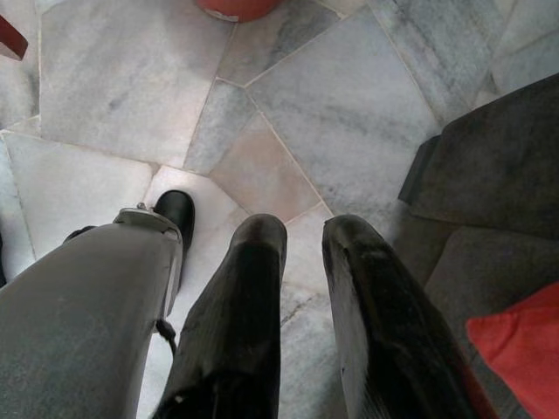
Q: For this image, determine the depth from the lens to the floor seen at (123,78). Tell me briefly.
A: Roughly 60.0 centimetres.
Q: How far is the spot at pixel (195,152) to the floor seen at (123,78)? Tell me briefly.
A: Just about 17.1 centimetres.
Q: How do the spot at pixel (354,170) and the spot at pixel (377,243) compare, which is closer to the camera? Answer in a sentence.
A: I'd say the spot at pixel (377,243).
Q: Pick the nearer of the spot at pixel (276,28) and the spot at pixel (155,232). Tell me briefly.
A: The spot at pixel (155,232), I think.
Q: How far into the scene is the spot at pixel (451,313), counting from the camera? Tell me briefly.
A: Depth: 39.7 centimetres.
